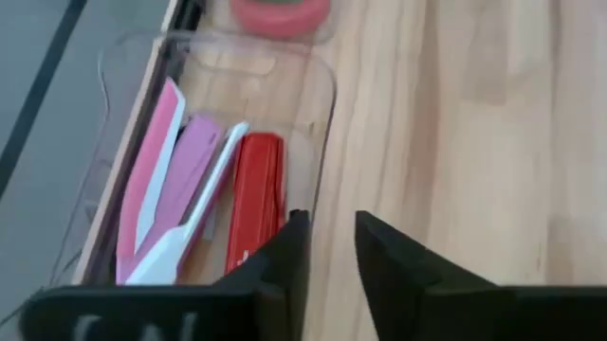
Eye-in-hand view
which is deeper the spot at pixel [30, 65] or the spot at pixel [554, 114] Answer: The spot at pixel [30, 65].
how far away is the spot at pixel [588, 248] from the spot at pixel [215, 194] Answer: Roughly 0.341 metres.
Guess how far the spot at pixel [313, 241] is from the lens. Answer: Roughly 0.283 metres.
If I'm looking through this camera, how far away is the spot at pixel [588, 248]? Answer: Roughly 0.278 metres.
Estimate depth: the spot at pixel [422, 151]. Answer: Roughly 0.302 metres.
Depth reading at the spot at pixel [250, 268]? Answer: Roughly 0.066 metres.
